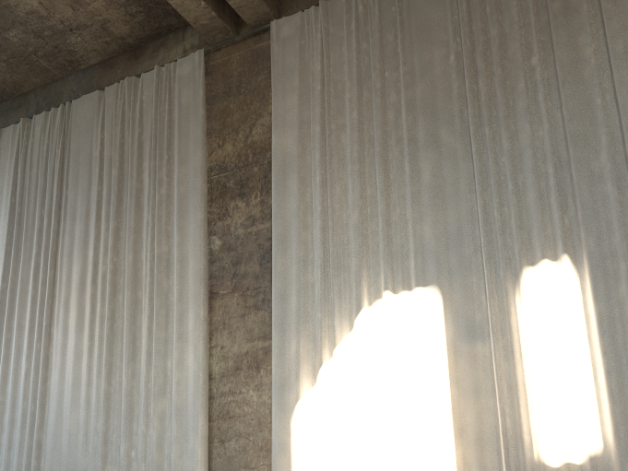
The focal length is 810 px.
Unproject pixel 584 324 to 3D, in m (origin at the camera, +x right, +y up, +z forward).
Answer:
(2.62, -0.87, 7.84)

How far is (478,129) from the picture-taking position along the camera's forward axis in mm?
9157

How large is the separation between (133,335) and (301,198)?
283 cm

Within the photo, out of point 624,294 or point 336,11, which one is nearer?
point 624,294

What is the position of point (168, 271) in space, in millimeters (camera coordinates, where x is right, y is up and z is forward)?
(-1906, -474, 10609)

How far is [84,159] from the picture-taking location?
1214 centimetres

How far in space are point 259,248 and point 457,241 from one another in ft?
8.72

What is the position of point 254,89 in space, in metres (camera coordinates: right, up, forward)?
(-0.80, 1.95, 11.26)

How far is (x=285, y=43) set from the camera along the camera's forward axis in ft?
36.3

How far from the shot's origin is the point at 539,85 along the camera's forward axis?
901 cm

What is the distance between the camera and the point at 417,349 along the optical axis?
8.49 metres

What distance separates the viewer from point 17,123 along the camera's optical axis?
13276 millimetres

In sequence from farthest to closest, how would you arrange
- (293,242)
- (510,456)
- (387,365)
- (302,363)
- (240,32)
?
(240,32)
(293,242)
(302,363)
(387,365)
(510,456)

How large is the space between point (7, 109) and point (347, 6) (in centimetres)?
633

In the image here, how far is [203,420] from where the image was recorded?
9463 mm

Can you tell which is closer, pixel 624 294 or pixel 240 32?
pixel 624 294

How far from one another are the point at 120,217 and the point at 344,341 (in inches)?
163

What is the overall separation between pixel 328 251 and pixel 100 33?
5.46m

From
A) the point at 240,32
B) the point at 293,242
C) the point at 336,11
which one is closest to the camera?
the point at 293,242

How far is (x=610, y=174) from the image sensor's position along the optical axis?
324 inches

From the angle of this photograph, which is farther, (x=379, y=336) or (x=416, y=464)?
(x=379, y=336)

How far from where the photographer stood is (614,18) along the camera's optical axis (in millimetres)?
8881

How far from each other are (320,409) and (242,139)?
4.06 m
